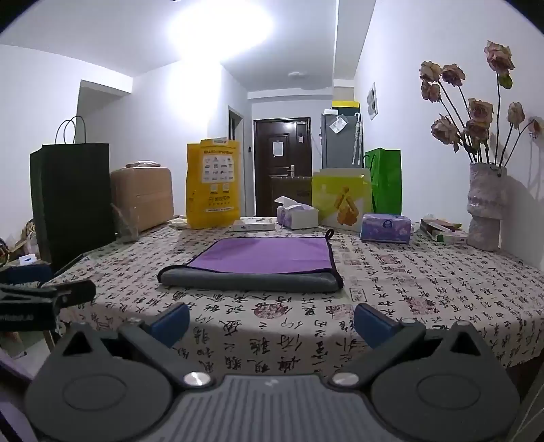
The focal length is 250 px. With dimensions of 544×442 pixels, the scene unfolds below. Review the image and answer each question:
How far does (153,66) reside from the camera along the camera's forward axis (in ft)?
8.767

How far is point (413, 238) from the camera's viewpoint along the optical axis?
0.650m

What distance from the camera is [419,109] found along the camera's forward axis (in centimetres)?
110.8

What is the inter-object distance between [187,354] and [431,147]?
1.346 metres

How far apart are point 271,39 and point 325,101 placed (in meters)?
2.298

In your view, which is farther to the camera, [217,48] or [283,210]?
[217,48]

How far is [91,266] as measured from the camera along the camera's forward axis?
0.472 metres

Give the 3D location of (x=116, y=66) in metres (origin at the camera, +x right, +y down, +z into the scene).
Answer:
(-2.205, -2.510, 2.341)

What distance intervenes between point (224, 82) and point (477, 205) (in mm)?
3938

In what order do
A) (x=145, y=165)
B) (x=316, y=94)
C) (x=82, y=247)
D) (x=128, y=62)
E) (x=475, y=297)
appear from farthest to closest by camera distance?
(x=316, y=94)
(x=128, y=62)
(x=145, y=165)
(x=82, y=247)
(x=475, y=297)

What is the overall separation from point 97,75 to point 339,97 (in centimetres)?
364.5

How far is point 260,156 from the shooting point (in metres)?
5.001

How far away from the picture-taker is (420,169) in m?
1.225

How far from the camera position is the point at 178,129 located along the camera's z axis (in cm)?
291.2

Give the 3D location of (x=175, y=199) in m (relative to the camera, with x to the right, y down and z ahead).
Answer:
(-1.301, -0.607, 3.139)

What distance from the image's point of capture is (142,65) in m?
2.576

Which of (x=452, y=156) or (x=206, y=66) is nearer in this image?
(x=452, y=156)

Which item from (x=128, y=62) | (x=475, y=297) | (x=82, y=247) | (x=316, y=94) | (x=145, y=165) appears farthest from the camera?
(x=316, y=94)

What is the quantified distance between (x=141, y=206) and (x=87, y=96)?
419.1 centimetres

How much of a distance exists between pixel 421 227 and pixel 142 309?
2.756ft

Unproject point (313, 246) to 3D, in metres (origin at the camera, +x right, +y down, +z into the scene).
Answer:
(0.092, 0.003, 0.578)

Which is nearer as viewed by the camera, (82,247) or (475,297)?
(475,297)

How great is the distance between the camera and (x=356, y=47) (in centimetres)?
220.6
